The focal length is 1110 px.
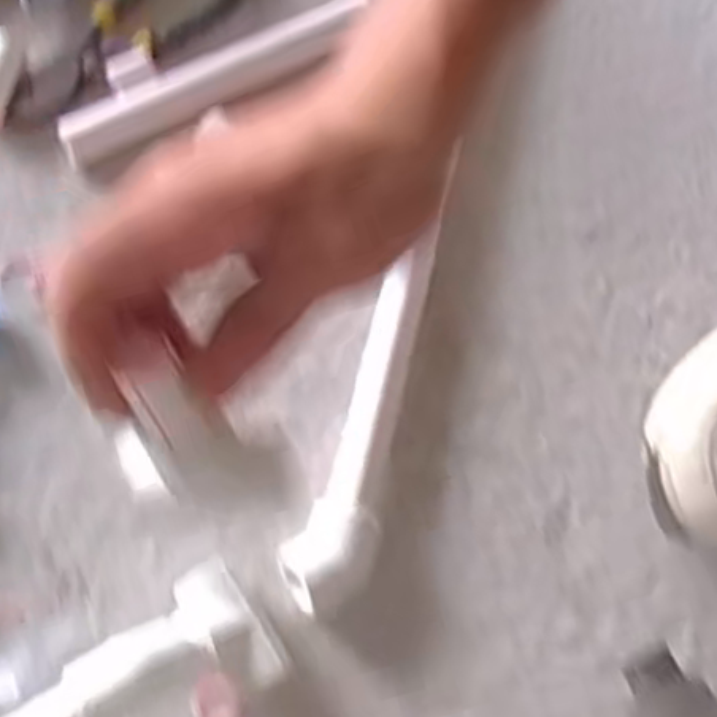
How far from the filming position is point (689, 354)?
526mm

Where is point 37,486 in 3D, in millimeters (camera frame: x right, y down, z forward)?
(-146, 58, 502)

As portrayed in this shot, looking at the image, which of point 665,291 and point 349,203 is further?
point 665,291

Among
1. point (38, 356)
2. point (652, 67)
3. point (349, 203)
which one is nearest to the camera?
point (349, 203)

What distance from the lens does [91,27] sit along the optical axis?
0.58m

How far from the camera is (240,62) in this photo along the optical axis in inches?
22.60

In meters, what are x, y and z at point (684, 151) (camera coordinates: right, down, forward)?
(0.172, -0.109, 0.590)

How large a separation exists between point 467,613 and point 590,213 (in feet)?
0.70

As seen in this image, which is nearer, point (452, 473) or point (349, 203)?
point (349, 203)

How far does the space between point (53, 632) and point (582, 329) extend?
287 millimetres

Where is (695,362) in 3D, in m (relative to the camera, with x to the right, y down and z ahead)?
(0.156, 0.002, 0.519)

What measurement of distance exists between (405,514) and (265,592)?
0.235 feet

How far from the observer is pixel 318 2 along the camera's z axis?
594 millimetres

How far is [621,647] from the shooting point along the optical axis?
49.5 cm

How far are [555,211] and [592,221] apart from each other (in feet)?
0.06

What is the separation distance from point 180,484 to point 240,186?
0.352 ft

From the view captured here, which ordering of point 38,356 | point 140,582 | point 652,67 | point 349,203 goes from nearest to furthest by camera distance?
point 349,203 → point 140,582 → point 38,356 → point 652,67

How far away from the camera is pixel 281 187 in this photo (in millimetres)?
320

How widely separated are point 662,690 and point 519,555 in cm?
11.3

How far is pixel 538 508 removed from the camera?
516mm

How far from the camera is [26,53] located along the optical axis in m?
0.57

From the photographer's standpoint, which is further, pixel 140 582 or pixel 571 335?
pixel 571 335

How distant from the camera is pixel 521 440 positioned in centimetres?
52.6
